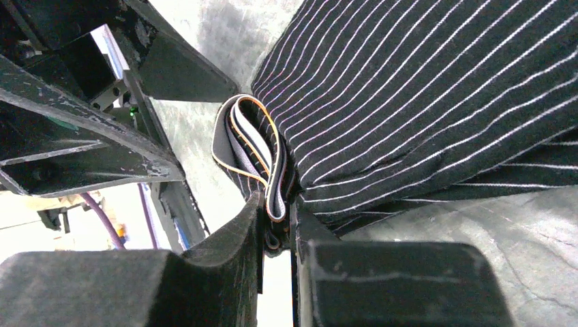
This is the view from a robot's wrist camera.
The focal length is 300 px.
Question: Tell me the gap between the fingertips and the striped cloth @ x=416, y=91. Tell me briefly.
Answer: I'd put it at 8.3 cm.

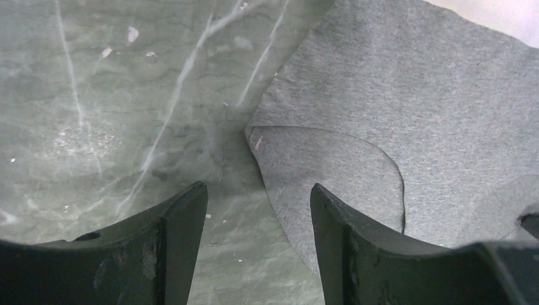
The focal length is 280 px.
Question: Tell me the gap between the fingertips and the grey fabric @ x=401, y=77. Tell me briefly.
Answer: I'd put it at 11.0 cm.

